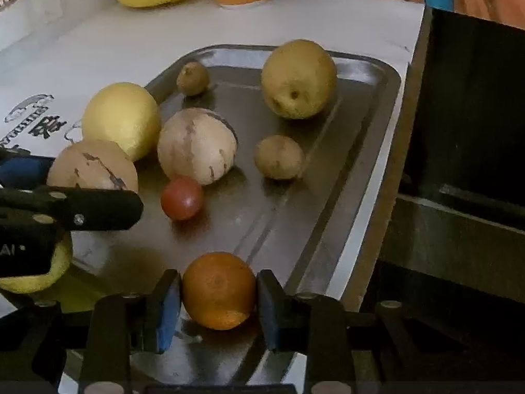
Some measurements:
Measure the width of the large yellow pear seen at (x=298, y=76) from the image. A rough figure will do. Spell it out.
Five centimetres
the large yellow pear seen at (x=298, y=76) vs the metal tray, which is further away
The large yellow pear
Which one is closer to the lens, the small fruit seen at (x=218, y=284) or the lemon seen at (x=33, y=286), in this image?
The small fruit
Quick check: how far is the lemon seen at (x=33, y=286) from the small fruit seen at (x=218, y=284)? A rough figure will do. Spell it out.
Ten centimetres
